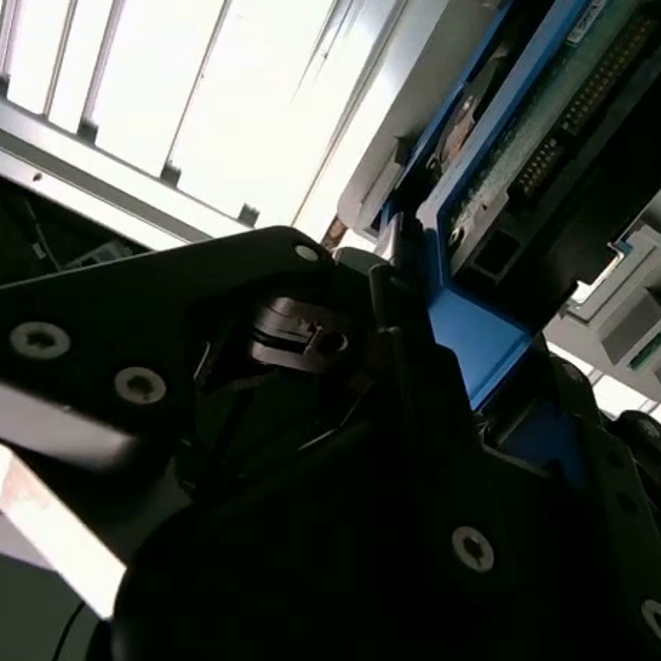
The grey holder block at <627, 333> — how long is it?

3.4 cm

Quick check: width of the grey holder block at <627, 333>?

1.8 cm

